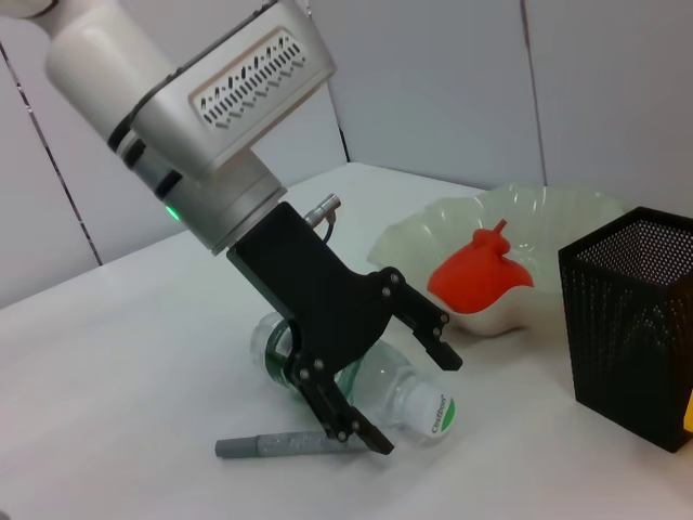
How far is it from the spot at x=415, y=321 over to the cap at pixel x=433, y=412? [mm]
=> I'd say 56 mm.
Camera-to-spot at x=358, y=237 range? [mm]
=> I'd estimate 761 mm.
How far away from the viewer does the cap at pixel x=433, y=412 sit? [mm]
=> Around 396 mm.
distance camera the spot at x=528, y=212
[mm]
=> Close to 618 mm.
From the camera's point of view, is the spot at x=415, y=321 or the spot at x=141, y=398 farther away?
=> The spot at x=141, y=398 is more distant.
please estimate depth for the spot at x=198, y=378
[mm]
=> I'd estimate 565 mm.
